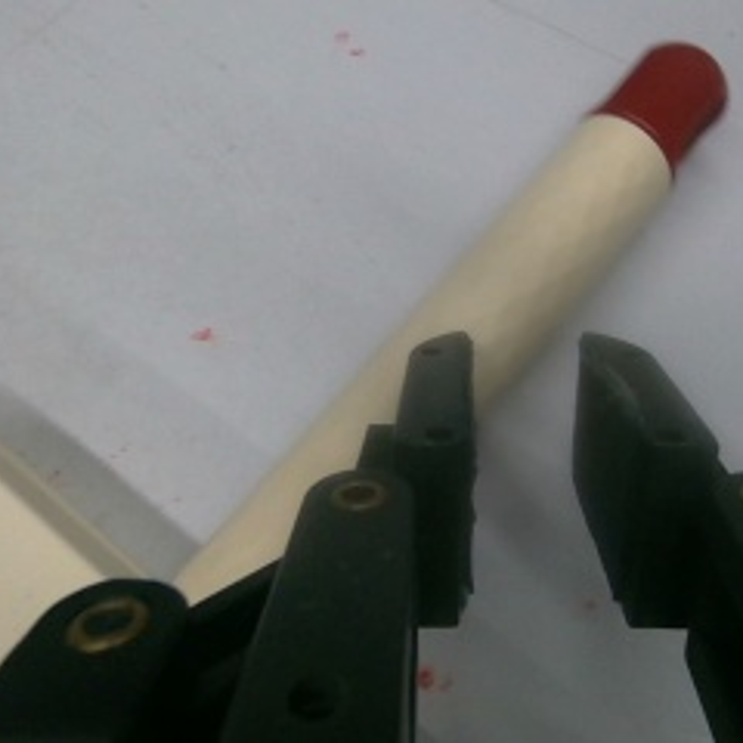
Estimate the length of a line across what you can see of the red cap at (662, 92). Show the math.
True size ≈ 2.0 cm
Endpoints: (633, 68), (704, 127)
Size in pixels = √((704 − 633)² + (127 − 68)²) = 92 px
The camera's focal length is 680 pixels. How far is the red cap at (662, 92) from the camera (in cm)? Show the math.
Distance = focal length × true size ÷ size in pixels = 680 × 2.0 ÷ 92 = 14.8 cm
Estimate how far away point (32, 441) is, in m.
0.12
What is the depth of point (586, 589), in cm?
12.0
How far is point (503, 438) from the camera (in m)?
0.13
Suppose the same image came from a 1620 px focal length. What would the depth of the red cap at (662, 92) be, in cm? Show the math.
Distance = focal length × true size ÷ size in pixels = 1620 × 2.0 ÷ 92 = 35.2 cm
